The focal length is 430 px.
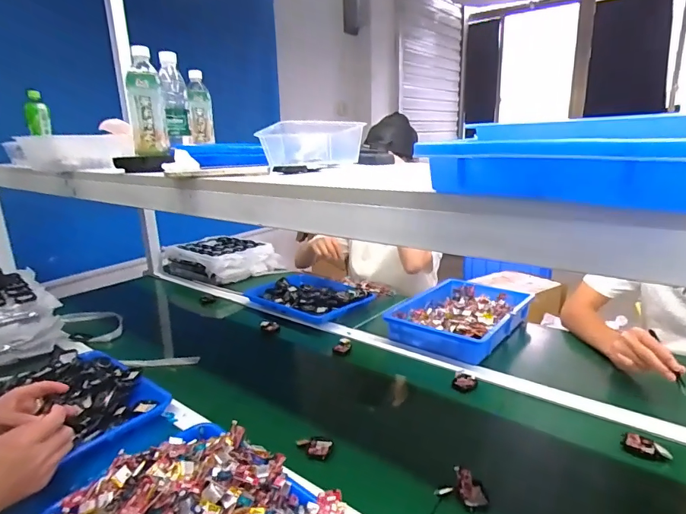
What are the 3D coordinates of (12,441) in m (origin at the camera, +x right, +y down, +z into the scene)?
(-0.402, 0.224, 0.525)

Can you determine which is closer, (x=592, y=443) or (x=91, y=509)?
(x=91, y=509)

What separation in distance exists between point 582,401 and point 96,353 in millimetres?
928

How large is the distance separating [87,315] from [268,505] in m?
0.863

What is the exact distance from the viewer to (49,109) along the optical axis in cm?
120.9

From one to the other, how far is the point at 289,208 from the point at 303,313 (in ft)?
2.129

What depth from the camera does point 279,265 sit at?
4.985 feet

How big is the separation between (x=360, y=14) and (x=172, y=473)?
2.709 metres

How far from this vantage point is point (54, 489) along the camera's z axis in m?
0.599

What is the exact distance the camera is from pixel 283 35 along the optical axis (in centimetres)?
224.4

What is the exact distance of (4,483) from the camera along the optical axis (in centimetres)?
49.2

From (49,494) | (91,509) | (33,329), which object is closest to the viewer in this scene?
(91,509)

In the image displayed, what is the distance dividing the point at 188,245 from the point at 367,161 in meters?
0.922

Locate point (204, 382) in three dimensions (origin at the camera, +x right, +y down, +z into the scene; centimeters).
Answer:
(-28.3, 25.7, 88.7)

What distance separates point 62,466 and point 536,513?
64.2 cm

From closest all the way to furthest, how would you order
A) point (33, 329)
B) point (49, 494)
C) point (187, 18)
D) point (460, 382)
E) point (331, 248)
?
point (49, 494), point (460, 382), point (33, 329), point (331, 248), point (187, 18)

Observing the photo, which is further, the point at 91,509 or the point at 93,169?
the point at 93,169

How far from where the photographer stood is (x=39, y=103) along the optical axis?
3.901 feet

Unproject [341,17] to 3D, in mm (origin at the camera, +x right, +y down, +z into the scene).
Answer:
(-7, -1443, 2598)

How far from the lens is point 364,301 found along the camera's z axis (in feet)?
3.778

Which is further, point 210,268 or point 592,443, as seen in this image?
point 210,268

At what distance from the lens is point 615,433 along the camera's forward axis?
0.668 m

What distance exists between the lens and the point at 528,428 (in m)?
0.712
